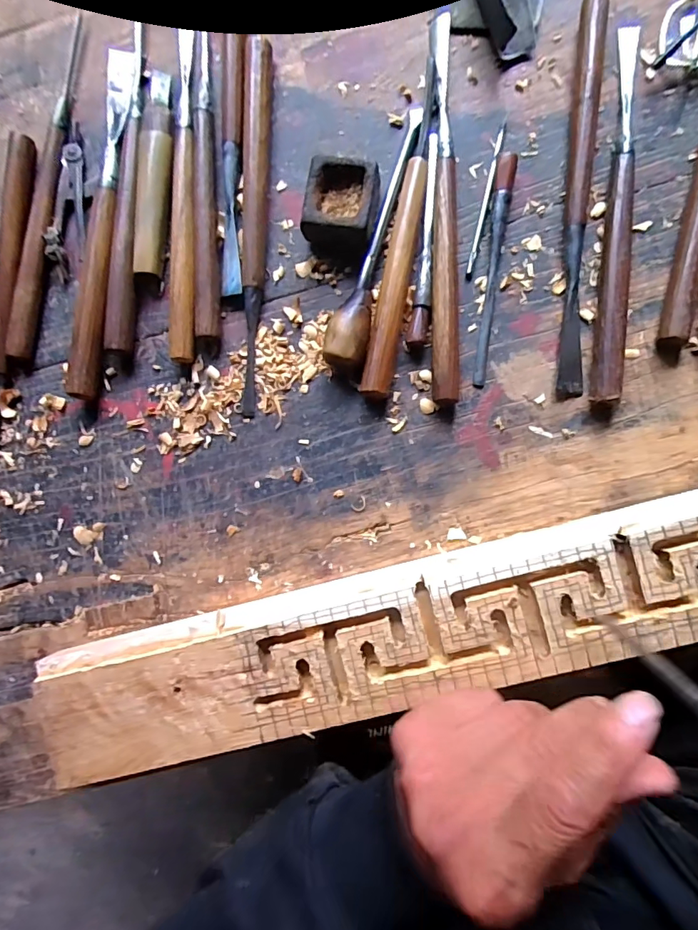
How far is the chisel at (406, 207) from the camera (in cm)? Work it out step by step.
Endpoints: (435, 68), (369, 398)
Real span ≈ 22.5 cm
Span in the image = √((435 − 369)² + (398 − 68)²) = 337 px
Focal length ≈ 480 px
Depth = focal length × real span ÷ span in the image = 480 × 22.5 ÷ 337 = 32.0 cm
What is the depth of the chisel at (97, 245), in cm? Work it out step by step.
Endpoints: (122, 50), (81, 400)
Real span ≈ 24.6 cm
Span in the image = √((122 − 81)² + (400 − 50)²) = 352 px
Depth = focal length × real span ÷ span in the image = 480 × 24.6 ÷ 352 = 33.5 cm
